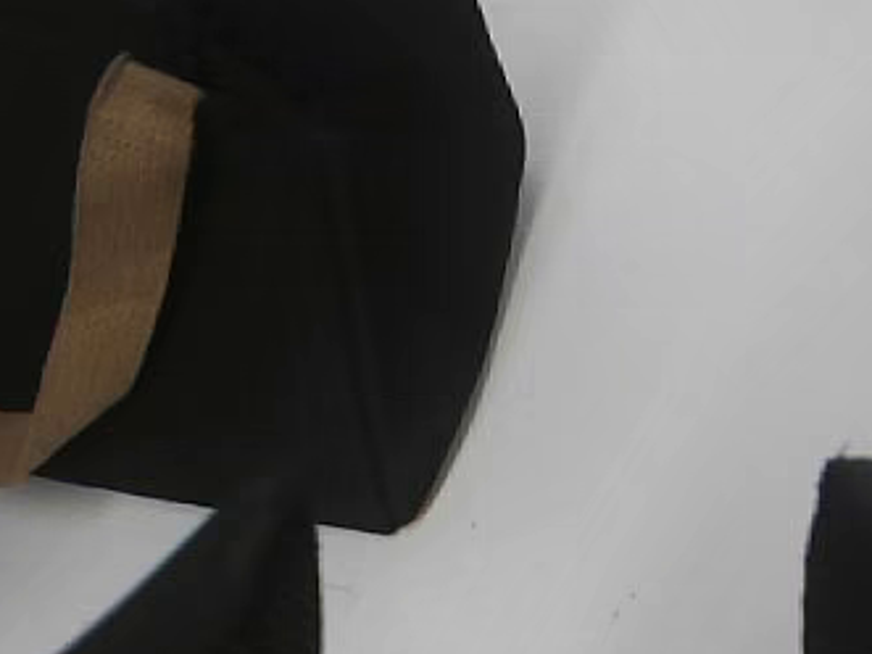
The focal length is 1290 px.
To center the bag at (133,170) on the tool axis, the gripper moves 10.1 cm left and 2.7 cm down.
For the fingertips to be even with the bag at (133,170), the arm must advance 20.1 cm.
